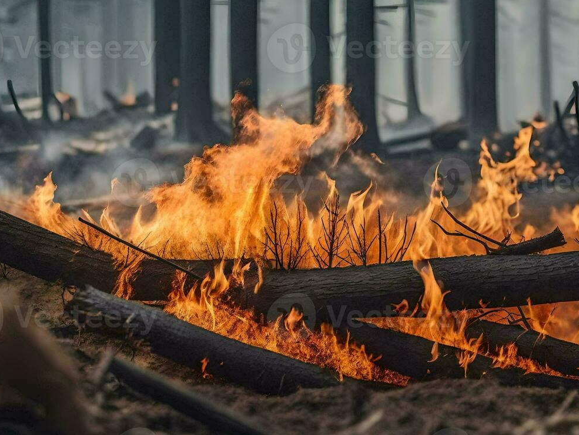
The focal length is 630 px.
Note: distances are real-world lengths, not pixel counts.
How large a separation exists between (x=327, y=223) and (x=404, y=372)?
212 cm

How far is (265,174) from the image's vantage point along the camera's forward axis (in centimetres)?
619

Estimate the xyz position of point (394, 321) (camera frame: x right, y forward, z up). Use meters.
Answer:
(0.96, 5.77, -0.95)

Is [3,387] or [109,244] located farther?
[109,244]

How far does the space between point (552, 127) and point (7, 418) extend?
1246cm

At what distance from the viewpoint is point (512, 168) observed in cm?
1119

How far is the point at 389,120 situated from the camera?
23663 millimetres

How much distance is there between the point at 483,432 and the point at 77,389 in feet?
6.97

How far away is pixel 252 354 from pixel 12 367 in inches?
78.0

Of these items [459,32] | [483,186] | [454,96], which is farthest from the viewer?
[454,96]

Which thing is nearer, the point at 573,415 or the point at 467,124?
the point at 573,415

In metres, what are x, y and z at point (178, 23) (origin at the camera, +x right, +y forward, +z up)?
(-3.05, 17.58, 5.38)

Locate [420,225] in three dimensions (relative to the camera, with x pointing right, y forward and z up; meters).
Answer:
(1.31, 6.25, -0.08)

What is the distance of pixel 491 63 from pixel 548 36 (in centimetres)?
1611

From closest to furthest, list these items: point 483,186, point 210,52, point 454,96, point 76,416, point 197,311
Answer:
point 76,416 → point 197,311 → point 483,186 → point 210,52 → point 454,96

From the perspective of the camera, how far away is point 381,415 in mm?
3553

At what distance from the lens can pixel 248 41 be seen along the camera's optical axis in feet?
39.5

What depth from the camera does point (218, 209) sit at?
611cm

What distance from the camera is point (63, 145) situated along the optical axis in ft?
56.4

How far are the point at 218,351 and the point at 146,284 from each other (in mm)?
1197

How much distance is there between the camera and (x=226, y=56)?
41.9 metres

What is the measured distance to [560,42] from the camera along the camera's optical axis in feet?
129

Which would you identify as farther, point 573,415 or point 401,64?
point 401,64
